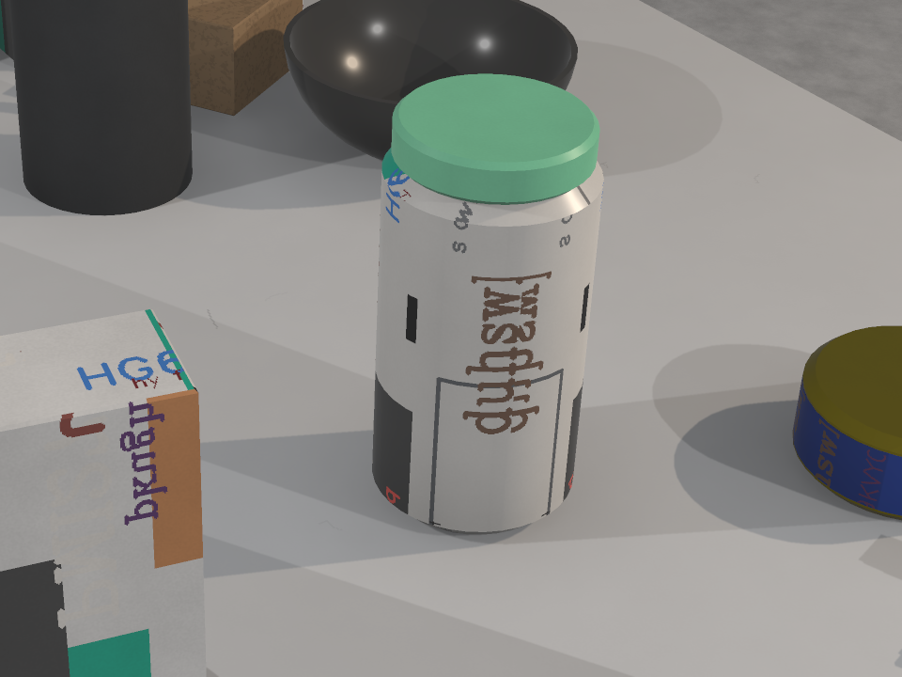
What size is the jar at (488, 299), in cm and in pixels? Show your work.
Real size ≈ 15.8 cm
Opposite edges: (481, 534), (495, 75)
Size in pixels = √((495 - 481)² + (534 - 75)²) = 459 px
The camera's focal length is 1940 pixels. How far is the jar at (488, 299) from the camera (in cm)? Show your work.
Distance = focal length × real size / size in pixels = 1940 × 15.8 / 459 = 66.8 cm
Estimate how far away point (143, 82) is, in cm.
82.8
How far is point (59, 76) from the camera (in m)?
0.821
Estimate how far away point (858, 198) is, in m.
0.902
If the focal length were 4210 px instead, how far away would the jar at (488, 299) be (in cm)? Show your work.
Distance = focal length × real size / size in pixels = 4210 × 15.8 / 459 = 144.9 cm
